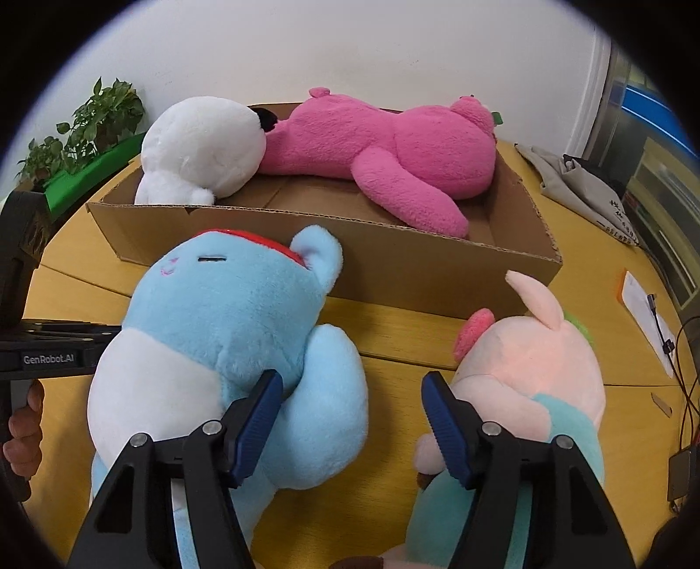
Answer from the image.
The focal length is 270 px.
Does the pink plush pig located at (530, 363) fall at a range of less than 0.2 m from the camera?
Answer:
yes
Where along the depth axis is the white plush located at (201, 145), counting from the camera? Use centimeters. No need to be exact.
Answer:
20 cm
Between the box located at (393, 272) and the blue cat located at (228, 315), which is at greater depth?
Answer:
the box
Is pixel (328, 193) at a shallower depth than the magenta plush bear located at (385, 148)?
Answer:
no
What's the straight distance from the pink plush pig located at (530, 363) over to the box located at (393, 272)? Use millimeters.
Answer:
109 mm
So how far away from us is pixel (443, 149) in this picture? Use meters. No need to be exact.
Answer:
0.24 m
